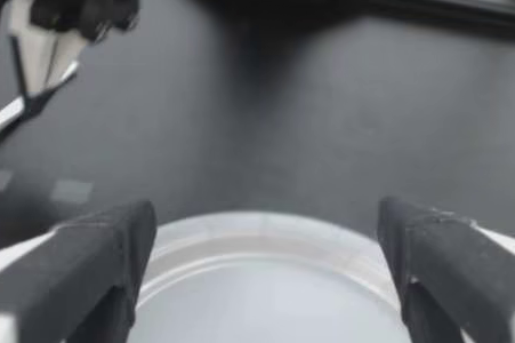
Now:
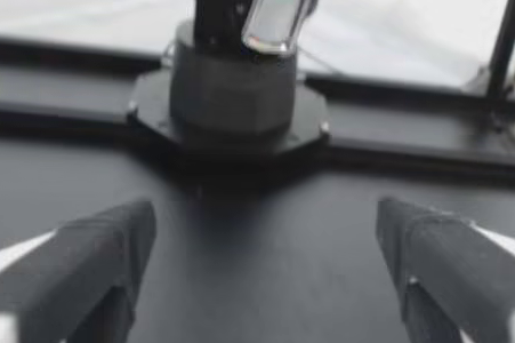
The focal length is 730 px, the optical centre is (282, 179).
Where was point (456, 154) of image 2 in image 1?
[498, 8]
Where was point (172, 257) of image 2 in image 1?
[218, 86]
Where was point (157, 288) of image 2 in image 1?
[202, 113]
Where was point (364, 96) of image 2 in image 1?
out of view
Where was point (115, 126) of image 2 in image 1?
out of view
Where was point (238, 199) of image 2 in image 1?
[281, 36]
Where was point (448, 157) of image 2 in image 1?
[490, 10]
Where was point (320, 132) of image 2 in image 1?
out of view
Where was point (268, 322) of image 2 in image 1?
[305, 152]
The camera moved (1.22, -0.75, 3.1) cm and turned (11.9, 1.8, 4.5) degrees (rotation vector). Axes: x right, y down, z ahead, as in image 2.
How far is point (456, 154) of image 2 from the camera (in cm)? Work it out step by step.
Same point in image 1: (498, 8)
Lens distortion: small
Corrected for the turn = (498, 8) rotated by (-11.9, -1.8, -4.5) degrees = (460, 148)
Parallax in y = 148 - 154 = -6 px, too small to triangulate
Depth by eye ≈ 71.1 cm
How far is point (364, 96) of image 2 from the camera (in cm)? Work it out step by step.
Same point in image 1: out of view, so can't triangulate
Depth by eye ≈ 83.0 cm
